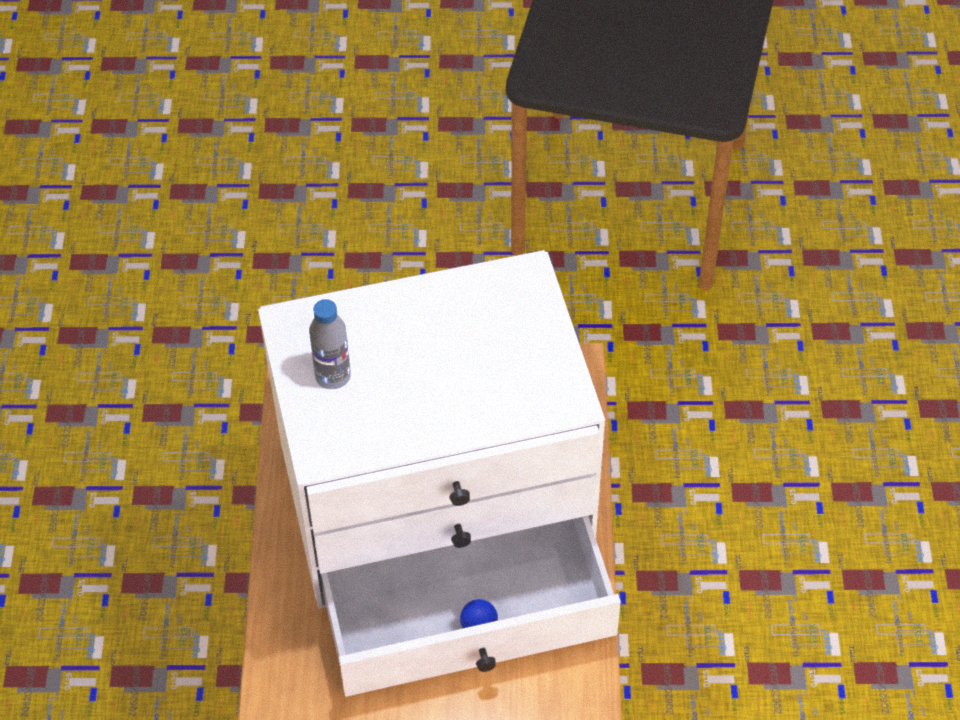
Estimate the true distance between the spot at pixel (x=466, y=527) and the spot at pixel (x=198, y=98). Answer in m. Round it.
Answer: 1.8 metres
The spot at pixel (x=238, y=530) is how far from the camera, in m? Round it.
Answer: 3.5 metres
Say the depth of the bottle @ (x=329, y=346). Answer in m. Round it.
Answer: 2.5 metres
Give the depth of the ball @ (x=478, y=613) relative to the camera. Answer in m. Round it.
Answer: 2.6 metres
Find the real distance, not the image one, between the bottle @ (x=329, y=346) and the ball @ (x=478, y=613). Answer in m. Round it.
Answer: 0.4 metres
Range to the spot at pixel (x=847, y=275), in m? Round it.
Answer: 3.8 metres
